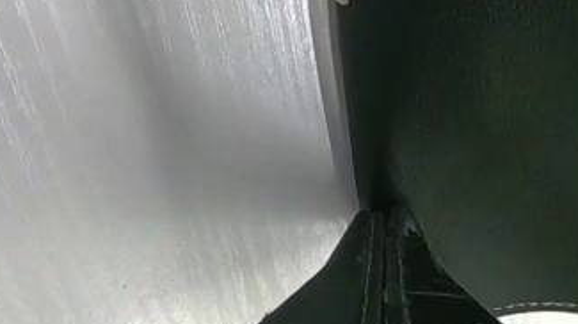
Query: Assuming grippers parked at each side edge of the image and the closer one picks things up, will the left gripper pick up the card holder seen at (548, 47)? Format: JSON
Result: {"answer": "no"}
Query: If this image were displayed mirrored, would the card holder seen at (548, 47) show up on the right or left half? Format: JSON
Result: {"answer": "left"}
